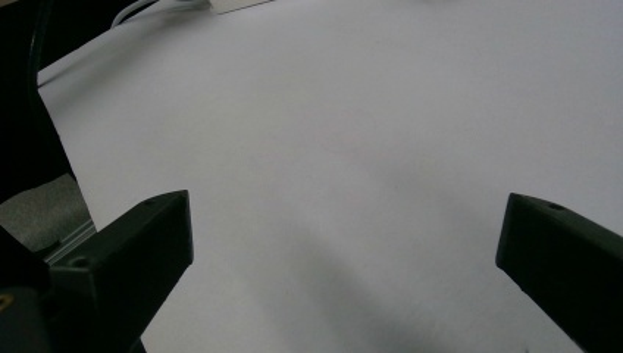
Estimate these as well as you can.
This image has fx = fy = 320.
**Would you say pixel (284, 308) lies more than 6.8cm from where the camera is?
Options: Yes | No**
Yes

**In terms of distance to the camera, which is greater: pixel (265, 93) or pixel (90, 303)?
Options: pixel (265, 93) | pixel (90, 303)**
pixel (265, 93)

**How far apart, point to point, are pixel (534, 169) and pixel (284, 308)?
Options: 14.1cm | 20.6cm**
14.1cm

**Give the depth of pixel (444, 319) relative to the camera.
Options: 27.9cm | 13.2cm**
13.2cm

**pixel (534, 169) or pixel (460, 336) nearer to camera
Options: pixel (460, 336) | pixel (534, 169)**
pixel (460, 336)

